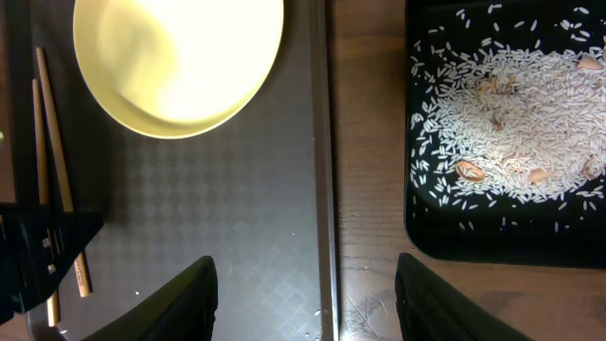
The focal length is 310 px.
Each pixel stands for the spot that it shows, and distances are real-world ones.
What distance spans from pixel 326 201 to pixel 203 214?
0.354 feet

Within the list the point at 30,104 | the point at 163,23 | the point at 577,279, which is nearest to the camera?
the point at 577,279

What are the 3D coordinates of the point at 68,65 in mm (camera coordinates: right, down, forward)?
(-217, -97, 284)

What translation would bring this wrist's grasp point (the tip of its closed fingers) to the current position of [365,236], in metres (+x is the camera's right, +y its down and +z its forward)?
(0.051, 0.018, 0.147)

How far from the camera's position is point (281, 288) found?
25.5 centimetres

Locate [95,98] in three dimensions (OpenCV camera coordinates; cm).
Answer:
(-17.3, -6.0, 25.7)

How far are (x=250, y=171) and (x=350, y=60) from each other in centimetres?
11.9

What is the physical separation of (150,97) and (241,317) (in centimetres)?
20.8

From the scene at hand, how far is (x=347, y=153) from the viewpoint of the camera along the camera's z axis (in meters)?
0.241

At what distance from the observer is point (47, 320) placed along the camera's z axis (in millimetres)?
301

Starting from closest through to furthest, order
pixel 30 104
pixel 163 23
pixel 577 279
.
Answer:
pixel 577 279
pixel 163 23
pixel 30 104

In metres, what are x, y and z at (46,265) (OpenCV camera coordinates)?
(-0.184, 0.070, 0.220)

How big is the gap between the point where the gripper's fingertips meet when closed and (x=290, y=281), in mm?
169

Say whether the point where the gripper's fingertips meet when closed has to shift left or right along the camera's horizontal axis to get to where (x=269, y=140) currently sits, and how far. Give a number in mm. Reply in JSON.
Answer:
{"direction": "left", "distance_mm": 25}

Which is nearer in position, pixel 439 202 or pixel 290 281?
pixel 439 202

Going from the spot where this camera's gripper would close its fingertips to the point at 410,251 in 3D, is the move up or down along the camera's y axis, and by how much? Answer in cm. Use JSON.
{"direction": "down", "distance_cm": 2.9}

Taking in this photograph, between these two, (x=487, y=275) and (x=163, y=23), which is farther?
(x=163, y=23)

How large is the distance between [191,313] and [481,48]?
0.241 metres

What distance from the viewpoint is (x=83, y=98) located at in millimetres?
283

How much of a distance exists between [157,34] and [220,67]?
0.216 feet

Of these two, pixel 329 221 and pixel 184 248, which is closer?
pixel 329 221

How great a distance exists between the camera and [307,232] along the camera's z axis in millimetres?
248

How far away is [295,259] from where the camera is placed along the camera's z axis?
0.251 meters

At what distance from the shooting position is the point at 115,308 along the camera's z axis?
28.9 cm

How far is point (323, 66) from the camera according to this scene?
0.780 feet

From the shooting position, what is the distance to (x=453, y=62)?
0.220 m

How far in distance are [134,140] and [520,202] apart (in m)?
0.314
